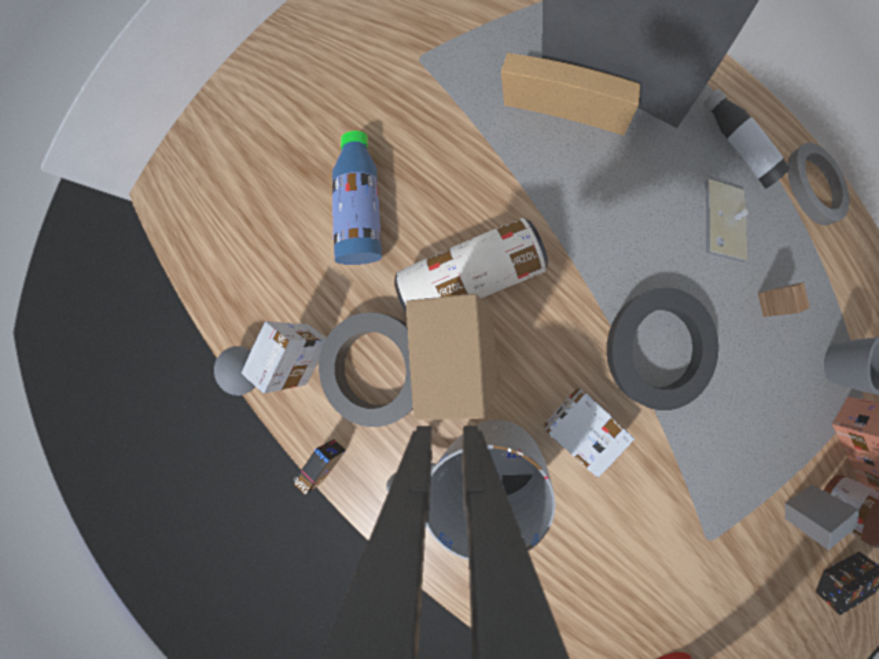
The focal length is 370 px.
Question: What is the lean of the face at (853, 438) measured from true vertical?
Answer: about 0 deg

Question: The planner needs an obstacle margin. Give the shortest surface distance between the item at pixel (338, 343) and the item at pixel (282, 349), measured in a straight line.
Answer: about 0.6 cm

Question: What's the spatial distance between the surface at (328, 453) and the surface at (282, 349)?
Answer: about 12.0 cm

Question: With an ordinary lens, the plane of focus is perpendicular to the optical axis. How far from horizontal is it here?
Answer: about 12 deg

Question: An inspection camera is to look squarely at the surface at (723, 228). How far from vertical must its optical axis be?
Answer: about 0 deg

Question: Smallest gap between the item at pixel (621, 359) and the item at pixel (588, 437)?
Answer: about 2.6 cm

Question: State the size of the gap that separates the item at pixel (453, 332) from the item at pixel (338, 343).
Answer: about 2.4 cm

